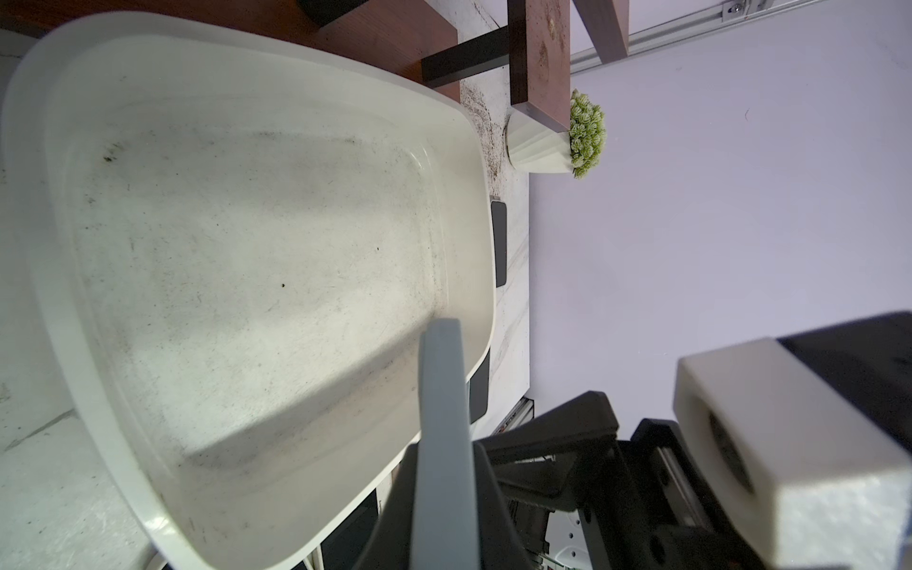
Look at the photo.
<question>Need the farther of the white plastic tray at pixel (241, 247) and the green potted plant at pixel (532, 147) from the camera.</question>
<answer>green potted plant</answer>
